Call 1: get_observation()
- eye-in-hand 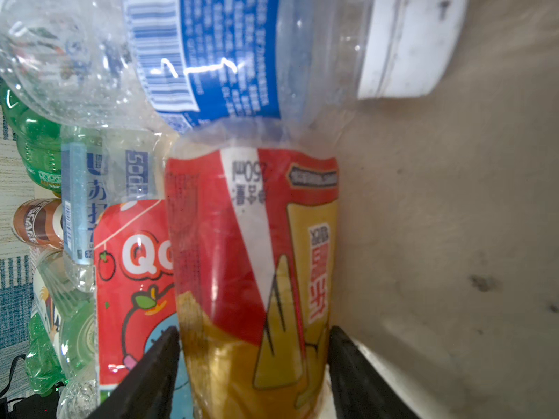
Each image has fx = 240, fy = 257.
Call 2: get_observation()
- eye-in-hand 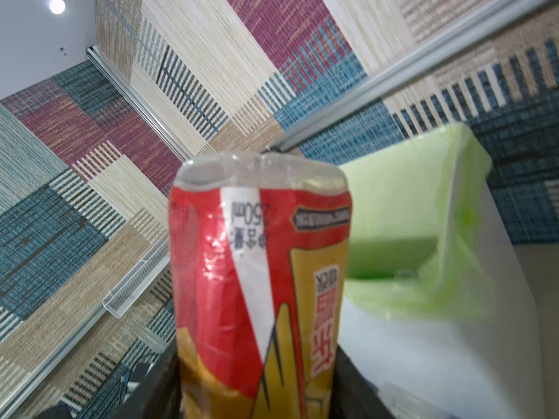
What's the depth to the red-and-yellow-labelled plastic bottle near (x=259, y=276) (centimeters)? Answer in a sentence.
The camera is 5.9 centimetres from the red-and-yellow-labelled plastic bottle near (x=259, y=276).

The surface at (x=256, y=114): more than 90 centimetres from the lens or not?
No.

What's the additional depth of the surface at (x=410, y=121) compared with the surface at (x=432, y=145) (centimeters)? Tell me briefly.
Approximately 13.5 centimetres.

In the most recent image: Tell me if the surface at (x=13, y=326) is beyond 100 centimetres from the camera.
No.

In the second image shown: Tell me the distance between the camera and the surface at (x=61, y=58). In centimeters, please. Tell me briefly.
Depth: 61.1 centimetres.

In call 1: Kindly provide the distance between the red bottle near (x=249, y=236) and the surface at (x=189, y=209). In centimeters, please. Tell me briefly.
About 2.2 centimetres, straight-line.

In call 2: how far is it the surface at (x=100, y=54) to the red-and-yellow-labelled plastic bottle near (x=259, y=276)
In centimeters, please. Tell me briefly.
94.8 centimetres or so.

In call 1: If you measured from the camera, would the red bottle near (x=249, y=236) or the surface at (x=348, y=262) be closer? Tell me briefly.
The red bottle near (x=249, y=236).

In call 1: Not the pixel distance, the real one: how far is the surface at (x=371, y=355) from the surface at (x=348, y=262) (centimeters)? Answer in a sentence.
I'd say 3.7 centimetres.

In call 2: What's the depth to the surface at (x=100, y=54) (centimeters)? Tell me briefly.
Looks like 67.1 centimetres.

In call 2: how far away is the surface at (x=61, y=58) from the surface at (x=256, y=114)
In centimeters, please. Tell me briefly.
60.3 centimetres

